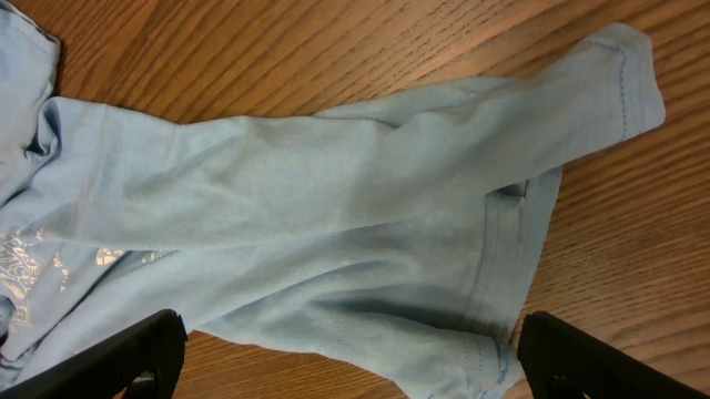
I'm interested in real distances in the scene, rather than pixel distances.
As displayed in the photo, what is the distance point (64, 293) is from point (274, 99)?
0.813 ft

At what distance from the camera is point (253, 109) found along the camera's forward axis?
0.704 ft

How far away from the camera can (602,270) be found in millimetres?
179

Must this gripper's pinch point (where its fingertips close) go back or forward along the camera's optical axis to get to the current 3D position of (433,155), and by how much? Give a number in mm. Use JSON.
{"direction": "forward", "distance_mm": 75}

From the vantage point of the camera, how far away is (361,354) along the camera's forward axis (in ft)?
0.664

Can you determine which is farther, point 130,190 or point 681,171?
point 130,190

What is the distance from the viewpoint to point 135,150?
0.802 feet

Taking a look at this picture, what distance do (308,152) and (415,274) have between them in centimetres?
9.0

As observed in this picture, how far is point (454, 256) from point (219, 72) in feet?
0.570

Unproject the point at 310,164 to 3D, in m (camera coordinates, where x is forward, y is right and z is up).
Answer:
(0.197, -0.023, 0.018)

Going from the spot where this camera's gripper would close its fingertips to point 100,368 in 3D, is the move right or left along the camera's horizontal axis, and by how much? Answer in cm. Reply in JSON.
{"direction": "left", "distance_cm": 4.5}

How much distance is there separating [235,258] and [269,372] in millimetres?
103

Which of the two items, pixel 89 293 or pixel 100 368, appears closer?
pixel 100 368

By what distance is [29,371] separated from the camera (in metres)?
0.326

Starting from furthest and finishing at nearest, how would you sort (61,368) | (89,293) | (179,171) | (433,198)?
1. (89,293)
2. (179,171)
3. (433,198)
4. (61,368)

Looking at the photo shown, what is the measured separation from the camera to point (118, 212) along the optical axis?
249 millimetres

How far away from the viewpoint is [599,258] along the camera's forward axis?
0.178 meters

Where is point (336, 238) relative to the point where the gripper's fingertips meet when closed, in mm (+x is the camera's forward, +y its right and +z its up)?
(108, -8, 12)

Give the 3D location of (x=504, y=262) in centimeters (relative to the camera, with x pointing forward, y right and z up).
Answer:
(19.1, 8.1, -3.4)

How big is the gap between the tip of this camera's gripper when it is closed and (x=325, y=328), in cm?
12.1

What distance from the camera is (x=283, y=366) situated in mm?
262

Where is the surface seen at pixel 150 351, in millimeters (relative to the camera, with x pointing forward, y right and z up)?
(80, -45, -34)

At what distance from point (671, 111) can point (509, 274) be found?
10.2cm

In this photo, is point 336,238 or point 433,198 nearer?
point 433,198

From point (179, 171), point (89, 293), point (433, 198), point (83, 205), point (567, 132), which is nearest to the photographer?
point (567, 132)

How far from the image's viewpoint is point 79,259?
0.280m

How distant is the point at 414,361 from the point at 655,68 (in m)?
0.178
